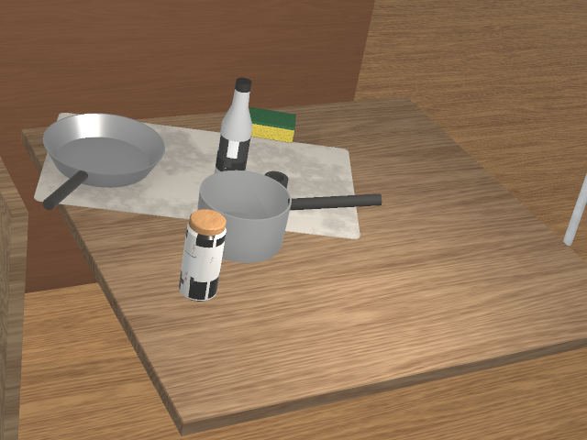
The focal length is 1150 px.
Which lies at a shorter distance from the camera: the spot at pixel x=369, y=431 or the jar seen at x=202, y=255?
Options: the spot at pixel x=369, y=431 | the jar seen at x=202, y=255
the jar seen at x=202, y=255

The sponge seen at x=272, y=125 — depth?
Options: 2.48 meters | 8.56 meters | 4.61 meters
2.48 meters

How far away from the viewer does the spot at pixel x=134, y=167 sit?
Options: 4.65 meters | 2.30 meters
2.30 meters

